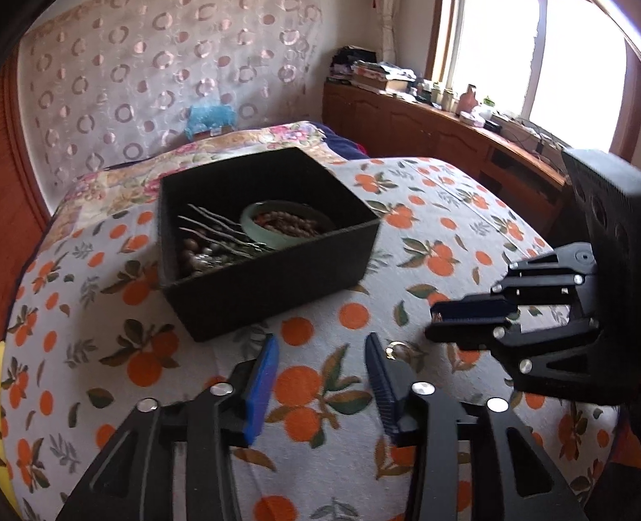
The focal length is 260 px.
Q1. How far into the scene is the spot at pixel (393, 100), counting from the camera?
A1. about 53.2 inches

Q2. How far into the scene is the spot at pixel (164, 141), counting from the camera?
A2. about 59.3 inches

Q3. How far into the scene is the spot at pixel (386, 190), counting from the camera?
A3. about 11.4 inches

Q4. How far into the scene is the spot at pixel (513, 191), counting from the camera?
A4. about 37.0 inches

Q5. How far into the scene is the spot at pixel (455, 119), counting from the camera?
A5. about 43.2 inches

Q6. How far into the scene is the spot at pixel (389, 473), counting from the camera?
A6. about 3.8 inches

